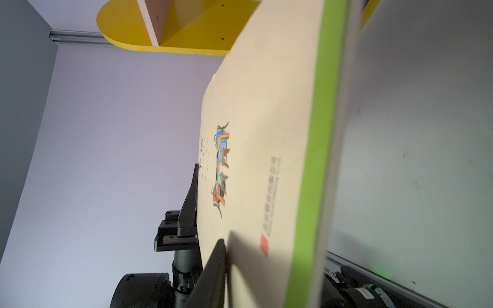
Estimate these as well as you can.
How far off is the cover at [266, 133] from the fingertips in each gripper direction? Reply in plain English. Move 0.008 meters to the right, 0.066 meters up and 0.007 meters back.
